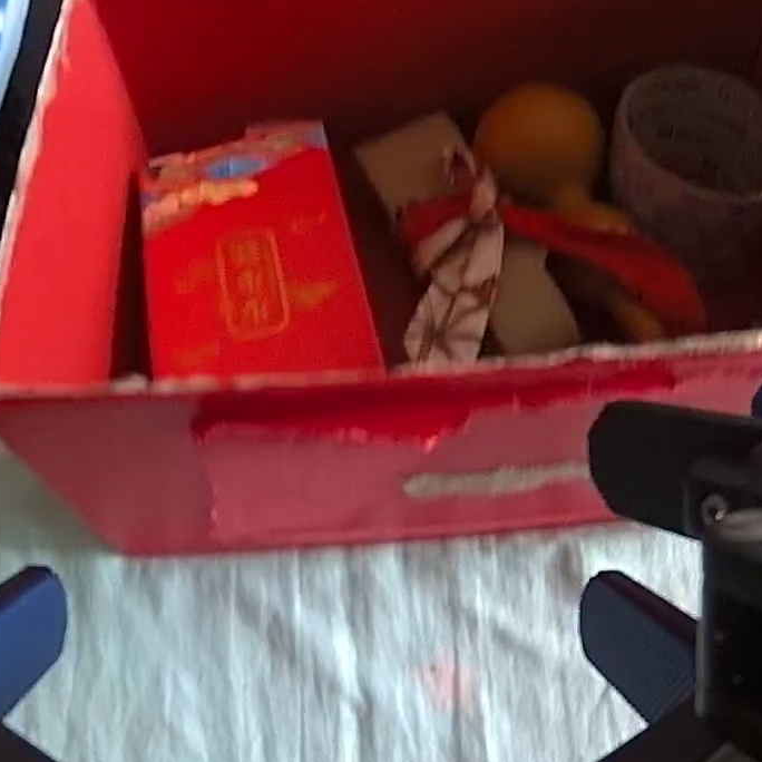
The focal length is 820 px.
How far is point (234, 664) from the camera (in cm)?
26.8
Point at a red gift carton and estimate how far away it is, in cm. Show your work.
Position in the image: (251, 271)
Edges: (144, 261), (352, 245)
Apparent size = sqrt((352 - 144)^2 + (261 - 245)^2) = 209 px
Physical size ≈ 7.6 cm
Depth = focal length * physical size / apparent size = 820 * 7.6 / 209 = 29.8 cm
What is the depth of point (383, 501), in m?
0.242
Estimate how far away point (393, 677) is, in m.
0.260
